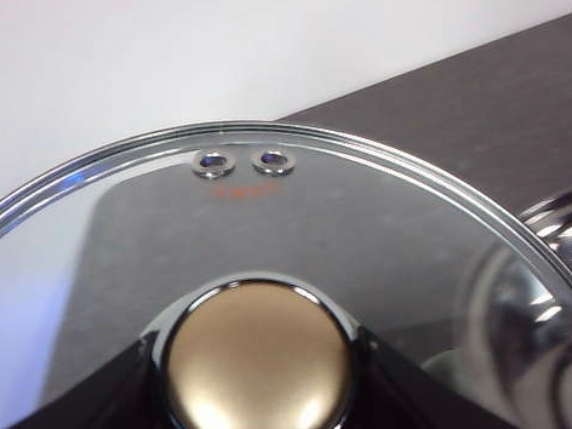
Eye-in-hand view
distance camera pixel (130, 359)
10.9 centimeters
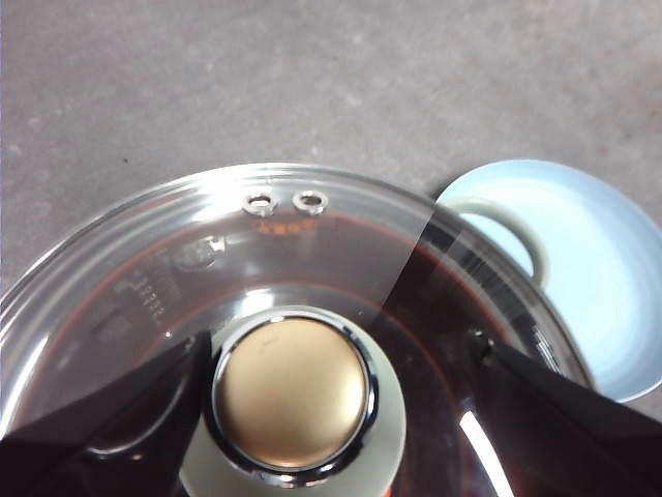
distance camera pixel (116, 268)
21.4 centimeters
